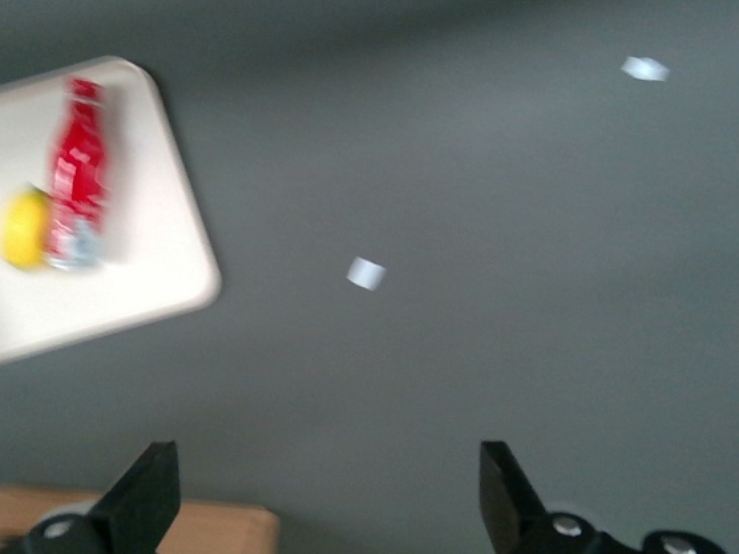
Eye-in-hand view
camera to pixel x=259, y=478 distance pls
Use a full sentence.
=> The scene depth at pixel x=259, y=478 is 615 mm.
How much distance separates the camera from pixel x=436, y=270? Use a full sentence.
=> From where the picture was taken, pixel x=436, y=270 is about 582 mm away.
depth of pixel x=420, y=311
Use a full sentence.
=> Judging by eye, pixel x=420, y=311 is 590 mm from the camera.
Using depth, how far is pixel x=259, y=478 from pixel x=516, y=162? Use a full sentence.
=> Measured in 3D, the distance from pixel x=259, y=478 to pixel x=516, y=162 is 475 mm.
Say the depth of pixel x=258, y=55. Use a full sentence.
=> Looking through the camera, pixel x=258, y=55 is about 517 mm away.
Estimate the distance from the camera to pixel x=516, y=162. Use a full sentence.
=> Judging by eye, pixel x=516, y=162 is 565 mm from the camera.
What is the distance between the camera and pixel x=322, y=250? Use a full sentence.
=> The image puts pixel x=322, y=250 at a depth of 562 mm.
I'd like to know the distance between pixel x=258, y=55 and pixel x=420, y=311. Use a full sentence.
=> The distance separating pixel x=258, y=55 and pixel x=420, y=311 is roughly 325 mm.
